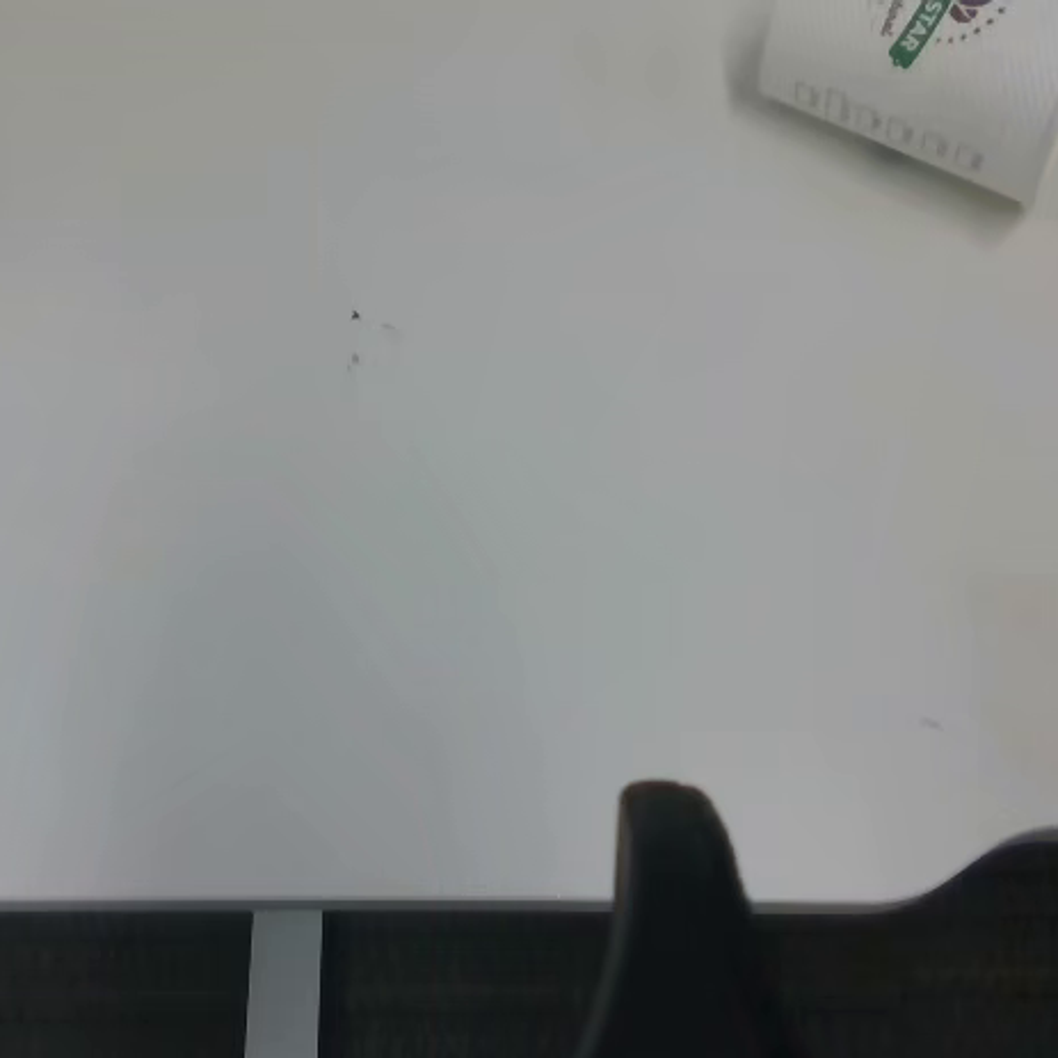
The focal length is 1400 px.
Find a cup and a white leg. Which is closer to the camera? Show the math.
Cup: pixel (926, 81), depth ≈ 53.9 cm
White leg: pixel (279, 1004), depth ≈ 129.0 cm
Compare the depths: 53.9 < 129.0
Closer to the camera: cup
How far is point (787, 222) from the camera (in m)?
0.585
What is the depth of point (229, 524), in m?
0.532
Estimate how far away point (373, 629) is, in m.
0.512
